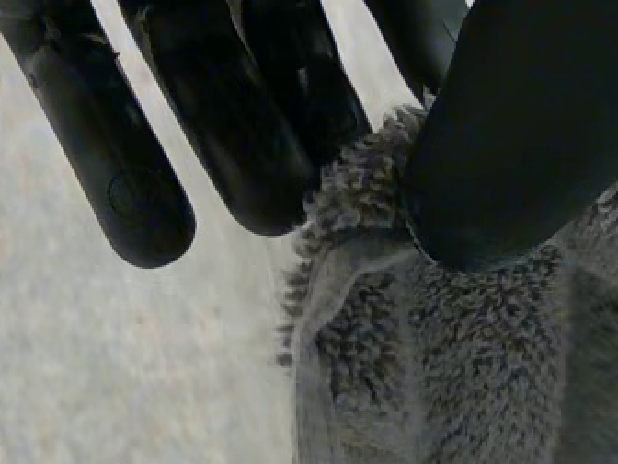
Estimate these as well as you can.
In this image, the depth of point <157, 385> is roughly 64.5 cm.
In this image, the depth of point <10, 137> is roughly 63.8 cm.
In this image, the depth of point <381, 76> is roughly 73.0 cm.
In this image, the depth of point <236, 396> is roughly 66.1 cm.
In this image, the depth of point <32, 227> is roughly 63.4 cm.
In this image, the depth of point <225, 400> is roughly 65.8 cm.
